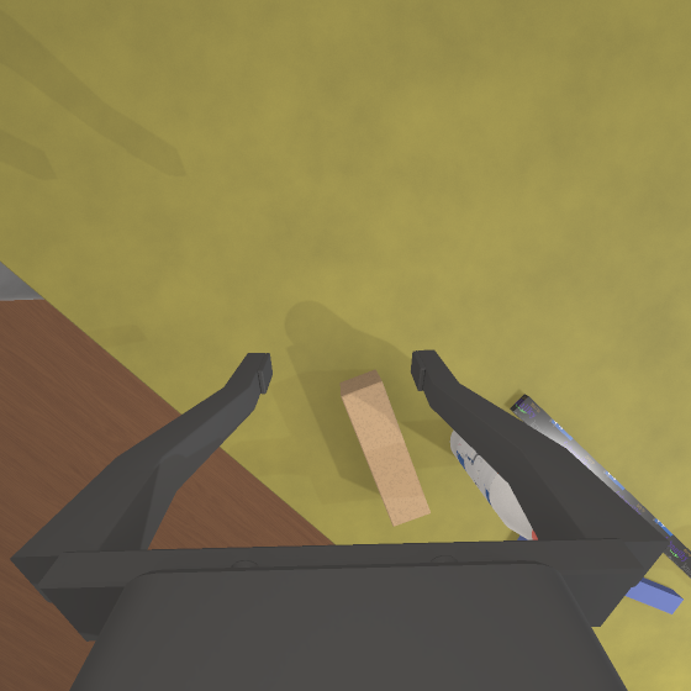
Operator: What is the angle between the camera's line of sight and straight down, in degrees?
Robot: 11°
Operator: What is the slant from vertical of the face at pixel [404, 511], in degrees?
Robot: 90°
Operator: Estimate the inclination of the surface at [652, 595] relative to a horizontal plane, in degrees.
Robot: 1°
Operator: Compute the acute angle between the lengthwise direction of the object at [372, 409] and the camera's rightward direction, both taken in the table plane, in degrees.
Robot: 69°
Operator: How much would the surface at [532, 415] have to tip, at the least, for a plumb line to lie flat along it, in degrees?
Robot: 90°
